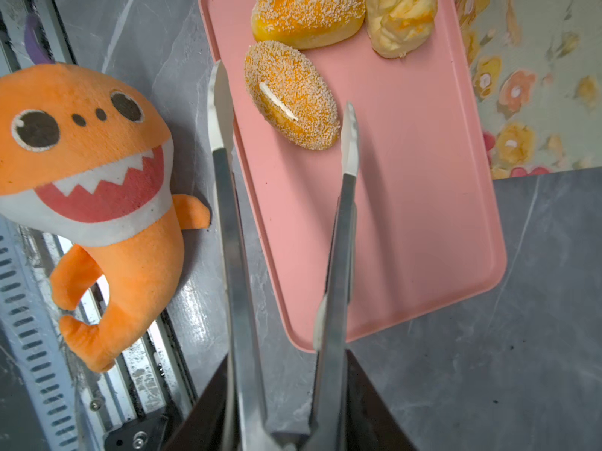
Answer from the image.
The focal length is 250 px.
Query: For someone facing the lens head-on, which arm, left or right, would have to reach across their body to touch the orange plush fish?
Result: left
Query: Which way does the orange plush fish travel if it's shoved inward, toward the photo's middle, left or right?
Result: right
